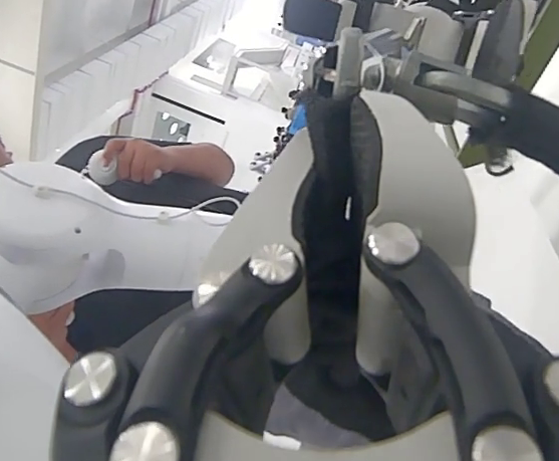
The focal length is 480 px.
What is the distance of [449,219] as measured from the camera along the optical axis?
9.5 centimetres

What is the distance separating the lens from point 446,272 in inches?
3.24

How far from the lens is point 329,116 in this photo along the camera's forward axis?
0.119 meters

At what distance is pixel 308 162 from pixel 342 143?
0.037 feet

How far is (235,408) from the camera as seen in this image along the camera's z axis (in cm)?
8.6

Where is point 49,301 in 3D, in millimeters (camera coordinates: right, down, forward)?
(-219, 67, 497)

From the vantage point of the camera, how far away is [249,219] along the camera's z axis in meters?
0.104

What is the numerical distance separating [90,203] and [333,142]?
0.441 metres

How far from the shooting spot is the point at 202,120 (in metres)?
6.231

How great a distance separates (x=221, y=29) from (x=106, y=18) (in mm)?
1452

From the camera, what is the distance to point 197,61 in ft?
20.756

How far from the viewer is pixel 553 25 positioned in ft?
1.968

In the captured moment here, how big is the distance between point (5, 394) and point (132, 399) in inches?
11.72

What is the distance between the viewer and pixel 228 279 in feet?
0.296

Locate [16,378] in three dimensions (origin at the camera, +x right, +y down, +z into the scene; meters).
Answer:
(-0.164, 0.091, 0.333)

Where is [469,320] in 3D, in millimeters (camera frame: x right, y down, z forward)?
(29, 14, 75)
